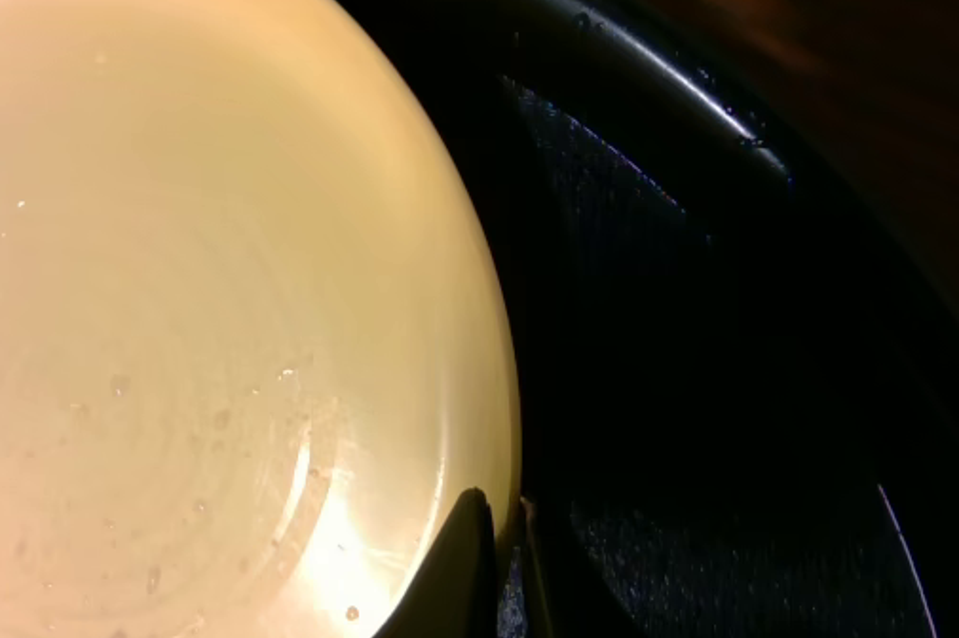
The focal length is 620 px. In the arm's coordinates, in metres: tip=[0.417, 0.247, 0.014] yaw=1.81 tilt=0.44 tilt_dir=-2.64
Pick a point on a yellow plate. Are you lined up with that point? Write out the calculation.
Yellow plate: at (202, 409)
Where the gripper would land: (502, 499)
Gap right in the picture ≈ -0.058 m
Gap up in the picture ≈ 0.015 m
Picture right, in the arm's axes = (cos(yaw), sin(yaw)) = (cos(1.81), sin(1.81)) = (-0.237, 0.972)
Picture up, in the arm's axes = (-sin(yaw), cos(yaw)) = (-0.972, -0.237)
Move = gap right × picture right + gap up × picture up = -0.058 × (-0.237, 0.972) + 0.015 × (-0.972, -0.237) = (-0.001, -0.060) m
New position = tip + move = (0.417, 0.247) + (-0.001, -0.060) = (0.416, 0.187) m
Distance to move = √((-0.001)² + (-0.060)²) = 0.060 m
Lined up (within 0.02 m)? 0.060 ≥ 0.02, so no
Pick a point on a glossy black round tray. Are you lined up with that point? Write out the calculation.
Glossy black round tray: at (792, 492)
Where the gripper would land: (502, 499)
Gap right in the picture ≈ 0.051 m
Gap up in the picture ≈ 0.003 m
Picture right, in the arm's axes = (cos(yaw), sin(yaw)) = (cos(1.81), sin(1.81)) = (-0.237, 0.972)
Picture up, in the arm's axes = (-sin(yaw), cos(yaw)) = (-0.972, -0.237)
Move = gap right × picture right + gap up × picture up = 0.051 × (-0.237, 0.972) + 0.003 × (-0.972, -0.237) = (-0.015, 0.049) m
New position = tip + move = (0.417, 0.247) + (-0.015, 0.049) = (0.402, 0.296) m
Distance to move = √((-0.015)² + 0.049²) = 0.051 m
Lined up (within 0.02 m)? 0.051 ≥ 0.02, so no
